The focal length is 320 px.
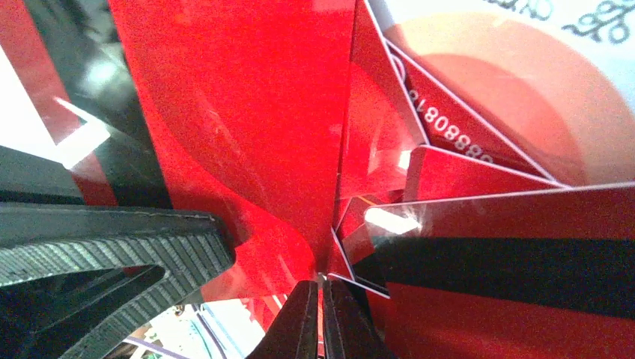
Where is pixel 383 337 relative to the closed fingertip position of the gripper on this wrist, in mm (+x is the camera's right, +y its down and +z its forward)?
(13, 2, -22)

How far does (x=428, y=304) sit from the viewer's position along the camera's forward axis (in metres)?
0.061

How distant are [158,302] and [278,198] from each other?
36mm

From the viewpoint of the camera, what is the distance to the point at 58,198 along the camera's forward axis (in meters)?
0.069

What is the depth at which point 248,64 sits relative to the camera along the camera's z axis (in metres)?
0.062

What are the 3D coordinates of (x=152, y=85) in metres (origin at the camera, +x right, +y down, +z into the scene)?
(-0.035, -0.020, 0.066)

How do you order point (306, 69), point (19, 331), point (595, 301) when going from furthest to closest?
point (19, 331) > point (306, 69) > point (595, 301)

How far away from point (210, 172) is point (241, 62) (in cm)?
2.9

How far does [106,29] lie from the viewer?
6.0 centimetres

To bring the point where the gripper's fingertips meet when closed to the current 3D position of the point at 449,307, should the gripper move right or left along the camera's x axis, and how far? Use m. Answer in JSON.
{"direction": "right", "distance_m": 0.021}

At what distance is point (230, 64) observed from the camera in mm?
63

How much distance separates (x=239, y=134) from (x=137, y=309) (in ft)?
0.153

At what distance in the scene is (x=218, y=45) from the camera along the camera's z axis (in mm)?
60

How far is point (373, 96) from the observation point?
0.056 meters

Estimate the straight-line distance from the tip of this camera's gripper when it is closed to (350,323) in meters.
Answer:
0.031

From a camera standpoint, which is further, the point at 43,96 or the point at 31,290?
the point at 31,290

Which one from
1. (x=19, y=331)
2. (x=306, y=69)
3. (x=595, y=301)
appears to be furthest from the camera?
(x=19, y=331)

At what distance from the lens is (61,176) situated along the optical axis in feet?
0.235

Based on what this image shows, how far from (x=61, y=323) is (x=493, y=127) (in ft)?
0.346

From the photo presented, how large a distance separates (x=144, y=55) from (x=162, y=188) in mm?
30

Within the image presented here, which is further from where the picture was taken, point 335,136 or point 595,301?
point 335,136

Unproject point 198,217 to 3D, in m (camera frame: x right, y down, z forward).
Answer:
(-0.028, 0.008, 0.073)

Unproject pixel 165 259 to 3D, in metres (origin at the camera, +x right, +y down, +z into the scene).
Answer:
(-0.032, 0.016, 0.067)

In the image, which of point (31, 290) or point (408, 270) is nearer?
point (408, 270)

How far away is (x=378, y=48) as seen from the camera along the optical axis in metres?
0.051

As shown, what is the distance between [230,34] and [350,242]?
0.166 feet
